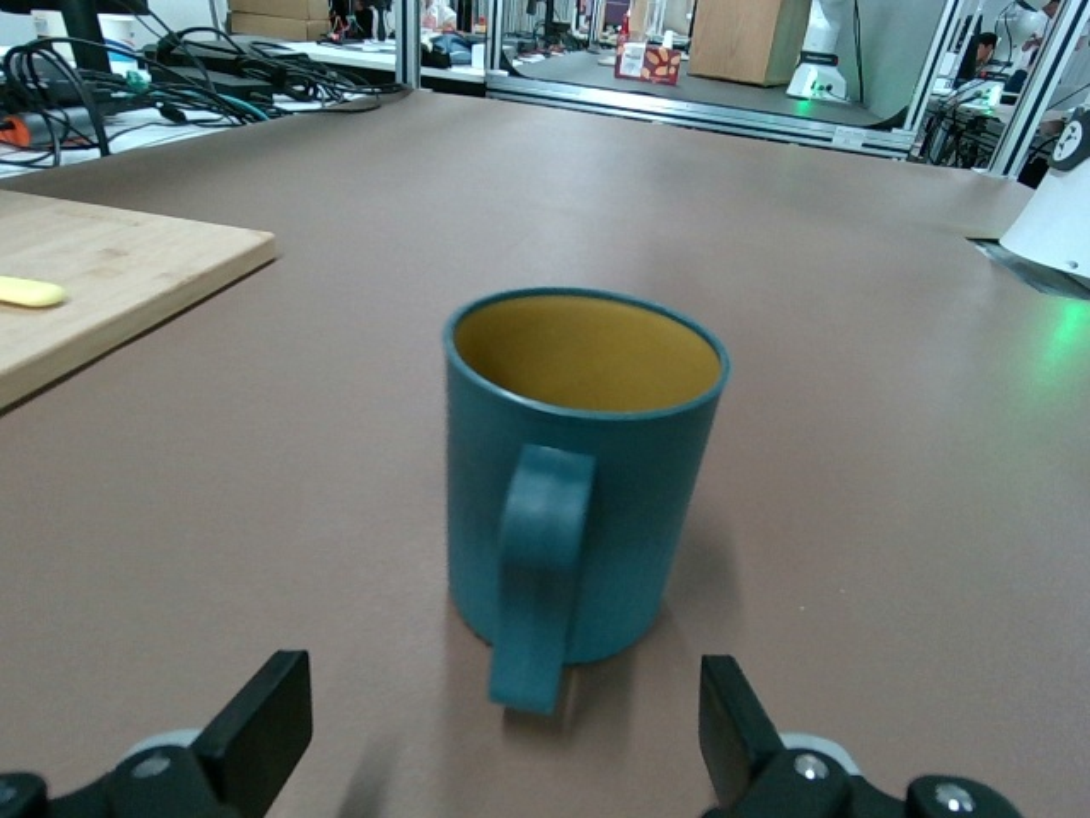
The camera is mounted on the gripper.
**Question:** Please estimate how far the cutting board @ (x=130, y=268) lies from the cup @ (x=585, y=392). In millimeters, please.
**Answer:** Just about 316 mm.

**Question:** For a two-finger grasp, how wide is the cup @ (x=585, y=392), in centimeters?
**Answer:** I'd estimate 6.9 cm.

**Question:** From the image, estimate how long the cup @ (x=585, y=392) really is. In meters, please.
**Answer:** I'd put the cup @ (x=585, y=392) at 0.118 m.

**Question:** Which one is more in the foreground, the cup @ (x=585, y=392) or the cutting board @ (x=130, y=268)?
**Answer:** Closer: the cup

